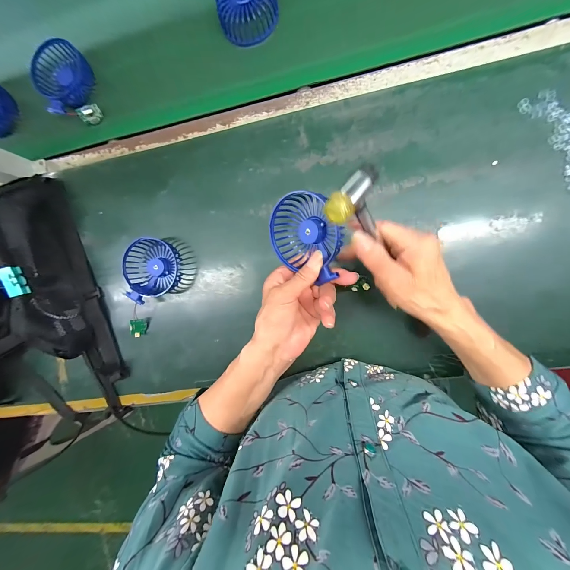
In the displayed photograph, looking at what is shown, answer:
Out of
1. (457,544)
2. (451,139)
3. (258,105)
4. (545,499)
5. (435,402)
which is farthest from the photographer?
(258,105)

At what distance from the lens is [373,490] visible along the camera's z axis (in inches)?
7.53

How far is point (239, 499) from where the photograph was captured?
207 millimetres

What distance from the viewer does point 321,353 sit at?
1.198 ft

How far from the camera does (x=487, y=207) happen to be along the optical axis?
32.2cm

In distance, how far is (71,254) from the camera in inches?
16.01

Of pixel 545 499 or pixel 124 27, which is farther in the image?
pixel 124 27

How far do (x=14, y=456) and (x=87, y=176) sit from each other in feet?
3.103

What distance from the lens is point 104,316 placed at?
1.340ft

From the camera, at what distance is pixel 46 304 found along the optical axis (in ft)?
1.240

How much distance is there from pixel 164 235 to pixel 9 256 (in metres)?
0.200

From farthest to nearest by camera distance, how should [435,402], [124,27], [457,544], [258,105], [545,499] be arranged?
[124,27]
[258,105]
[435,402]
[545,499]
[457,544]

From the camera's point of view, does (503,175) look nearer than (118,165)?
Yes

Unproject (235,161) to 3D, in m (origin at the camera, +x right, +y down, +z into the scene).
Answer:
(-0.072, -0.179, 0.348)

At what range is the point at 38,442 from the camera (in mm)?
809

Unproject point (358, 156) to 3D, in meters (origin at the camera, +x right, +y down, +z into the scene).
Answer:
(0.102, -0.180, 0.336)

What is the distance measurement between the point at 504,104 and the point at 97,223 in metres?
0.607

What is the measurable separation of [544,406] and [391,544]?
0.202 meters

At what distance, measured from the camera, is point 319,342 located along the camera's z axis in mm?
365

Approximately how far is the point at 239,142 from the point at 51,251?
13.47 inches

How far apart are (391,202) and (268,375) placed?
286 mm

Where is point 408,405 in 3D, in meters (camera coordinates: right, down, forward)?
(0.130, 0.127, 0.254)

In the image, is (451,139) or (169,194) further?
(169,194)
